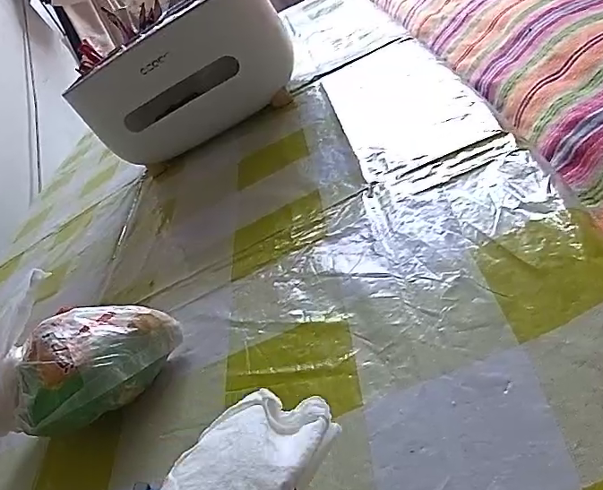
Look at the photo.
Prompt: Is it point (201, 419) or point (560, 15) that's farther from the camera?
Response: That's point (560, 15).

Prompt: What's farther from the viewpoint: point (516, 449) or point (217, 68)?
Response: Point (217, 68).

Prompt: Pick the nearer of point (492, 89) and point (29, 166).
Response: That's point (492, 89).

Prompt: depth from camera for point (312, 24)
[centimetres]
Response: Roughly 72.2 centimeters.

